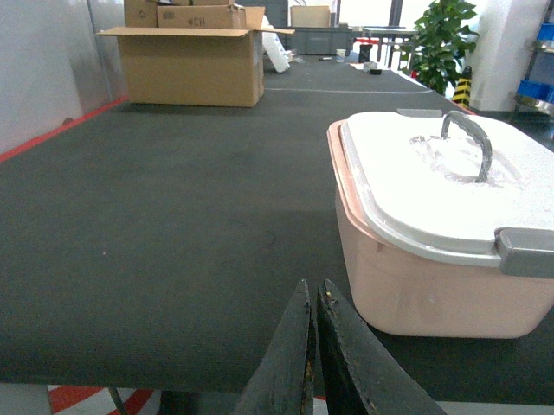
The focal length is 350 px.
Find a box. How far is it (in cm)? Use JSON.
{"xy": [171, 16], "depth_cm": 114.6}
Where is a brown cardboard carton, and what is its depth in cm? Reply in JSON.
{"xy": [144, 13], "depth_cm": 114.4}
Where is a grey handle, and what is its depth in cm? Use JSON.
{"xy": [456, 117], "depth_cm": 38.4}
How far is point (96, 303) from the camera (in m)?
0.403
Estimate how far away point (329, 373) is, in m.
0.078
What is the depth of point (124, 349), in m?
0.363
